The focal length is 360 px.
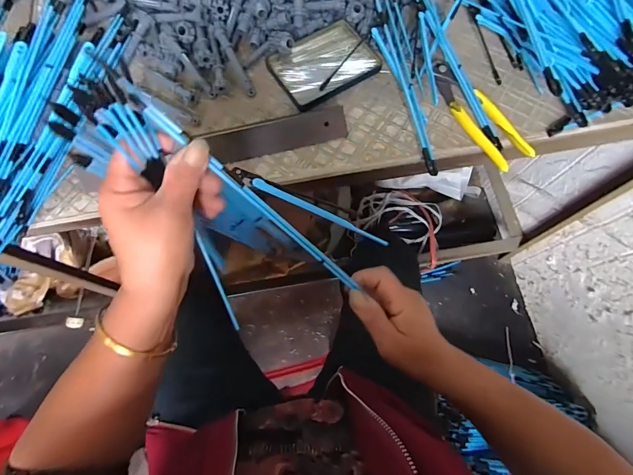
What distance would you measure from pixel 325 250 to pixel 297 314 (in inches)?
9.17

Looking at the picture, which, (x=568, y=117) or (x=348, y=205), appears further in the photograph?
(x=348, y=205)

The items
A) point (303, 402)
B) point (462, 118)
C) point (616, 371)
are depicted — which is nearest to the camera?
point (303, 402)

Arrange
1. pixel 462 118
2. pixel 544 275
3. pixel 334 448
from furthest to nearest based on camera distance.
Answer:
1. pixel 544 275
2. pixel 462 118
3. pixel 334 448

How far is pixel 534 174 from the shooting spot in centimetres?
100.4

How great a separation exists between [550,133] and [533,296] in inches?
32.62

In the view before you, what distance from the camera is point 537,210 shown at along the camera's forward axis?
3.323 ft

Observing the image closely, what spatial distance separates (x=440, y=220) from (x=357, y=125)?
83.6cm

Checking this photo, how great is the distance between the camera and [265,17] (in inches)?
18.21

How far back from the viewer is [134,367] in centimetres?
27.3

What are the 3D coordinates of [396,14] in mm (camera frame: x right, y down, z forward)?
(107, -299, 477)

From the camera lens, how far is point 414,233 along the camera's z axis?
3.770ft

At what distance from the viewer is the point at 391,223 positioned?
1158 mm

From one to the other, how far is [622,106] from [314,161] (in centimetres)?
38.5

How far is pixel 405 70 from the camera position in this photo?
1.441 feet

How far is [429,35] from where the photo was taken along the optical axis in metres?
0.46

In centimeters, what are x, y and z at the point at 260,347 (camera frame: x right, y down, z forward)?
(-18.1, 35.4, 114.4)

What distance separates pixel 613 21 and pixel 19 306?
59.26 inches

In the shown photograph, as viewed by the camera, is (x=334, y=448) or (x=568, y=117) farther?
(x=568, y=117)

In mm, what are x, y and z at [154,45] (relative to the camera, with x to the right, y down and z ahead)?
(-220, -261, 483)

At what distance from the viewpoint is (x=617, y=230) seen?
763mm

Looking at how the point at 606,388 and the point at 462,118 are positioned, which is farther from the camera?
the point at 606,388

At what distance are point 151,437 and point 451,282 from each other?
0.97 m
